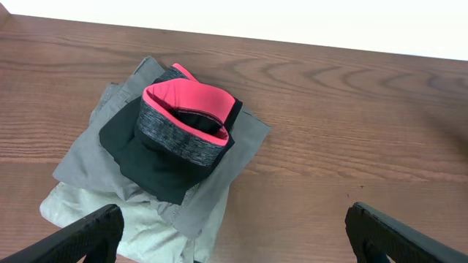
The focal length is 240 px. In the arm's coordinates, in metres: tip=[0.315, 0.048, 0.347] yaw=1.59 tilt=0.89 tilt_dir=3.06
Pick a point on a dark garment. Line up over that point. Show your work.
Dark garment: at (166, 159)
Going straight down, the gripper lands at: (209, 234)
Error right in the image ≈ -0.069 m
Error up in the image ≈ 0.093 m
Image right, in the arm's axes = (cos(yaw), sin(yaw)) = (cos(1.59), sin(1.59)) = (-0.019, 1.000)
Image up, in the arm's axes = (-sin(yaw), cos(yaw)) = (-1.000, -0.019)
Move = error right · image right + error up · image up = -0.069 · (-0.019, 1.000) + 0.093 · (-1.000, -0.019) = (-0.092, -0.071) m
Target = tip + move = (0.315, 0.048) + (-0.092, -0.071) = (0.223, -0.023) m
Distance to move = √((-0.092)² + (-0.071)²) = 0.116 m
Lined up to begin with (within 0.02 m)? 0.116 ≥ 0.02, so no
